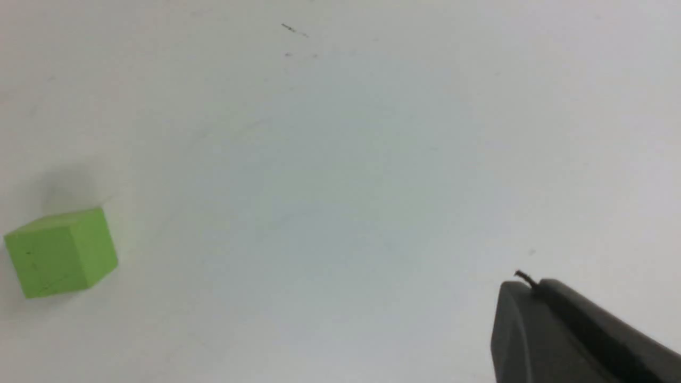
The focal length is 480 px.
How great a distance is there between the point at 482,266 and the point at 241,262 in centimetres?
14.0

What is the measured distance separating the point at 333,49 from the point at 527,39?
0.343ft

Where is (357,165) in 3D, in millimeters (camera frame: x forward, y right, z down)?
(269, 8, -18)

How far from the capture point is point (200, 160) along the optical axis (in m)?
0.27

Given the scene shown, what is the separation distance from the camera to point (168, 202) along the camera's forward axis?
271mm

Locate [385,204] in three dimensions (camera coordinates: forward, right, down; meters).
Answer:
(0.273, 0.024, 0.004)

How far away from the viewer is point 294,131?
265 mm

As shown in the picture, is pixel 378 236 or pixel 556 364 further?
pixel 378 236

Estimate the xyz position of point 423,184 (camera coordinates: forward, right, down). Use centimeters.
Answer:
(27.1, 4.5, -0.7)

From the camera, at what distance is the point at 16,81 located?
257 millimetres

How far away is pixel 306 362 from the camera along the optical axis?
29.1cm

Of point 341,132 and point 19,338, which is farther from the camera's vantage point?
point 19,338

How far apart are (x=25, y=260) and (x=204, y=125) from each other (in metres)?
0.11

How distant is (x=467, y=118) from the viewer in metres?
0.27

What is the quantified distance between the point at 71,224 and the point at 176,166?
0.06 m

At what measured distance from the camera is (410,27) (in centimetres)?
25.7

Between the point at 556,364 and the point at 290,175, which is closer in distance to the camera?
the point at 556,364

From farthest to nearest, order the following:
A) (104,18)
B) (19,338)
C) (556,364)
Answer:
1. (19,338)
2. (104,18)
3. (556,364)

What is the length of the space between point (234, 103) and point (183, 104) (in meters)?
0.03

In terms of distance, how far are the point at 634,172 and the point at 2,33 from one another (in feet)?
1.16

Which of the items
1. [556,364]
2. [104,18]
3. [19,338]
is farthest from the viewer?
[19,338]

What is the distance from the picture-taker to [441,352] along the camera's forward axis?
29.1 centimetres

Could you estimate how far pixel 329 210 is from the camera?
0.896ft
